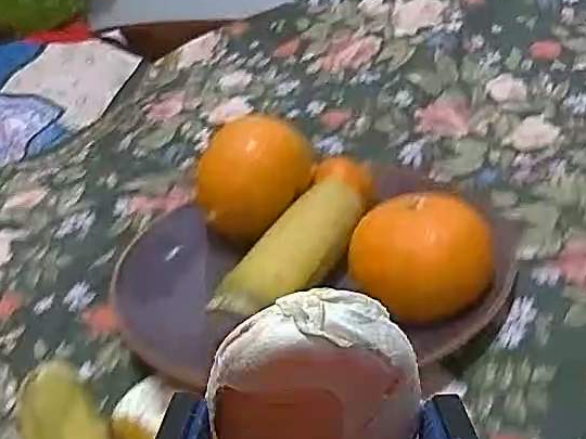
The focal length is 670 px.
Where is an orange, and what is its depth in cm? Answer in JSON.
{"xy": [422, 250], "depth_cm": 27.0}
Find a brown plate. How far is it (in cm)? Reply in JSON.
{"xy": [175, 265], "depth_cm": 34.1}
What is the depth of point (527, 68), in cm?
52.1
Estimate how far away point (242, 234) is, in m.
0.345
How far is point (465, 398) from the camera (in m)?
0.252
